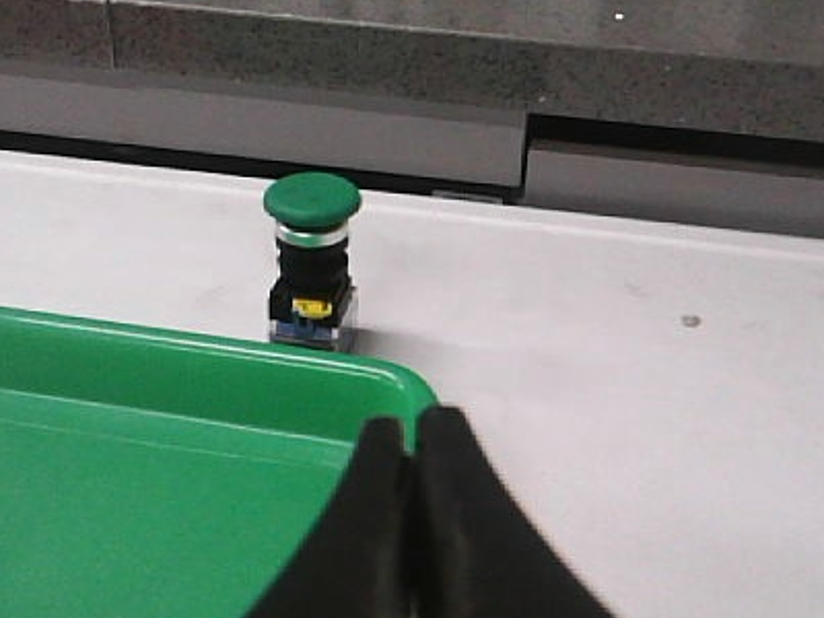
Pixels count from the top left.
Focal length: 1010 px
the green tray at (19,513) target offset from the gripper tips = Left 13.4 centimetres, down 14.5 centimetres and forward 18.8 centimetres
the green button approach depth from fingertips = 26.9 centimetres
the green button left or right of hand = Left
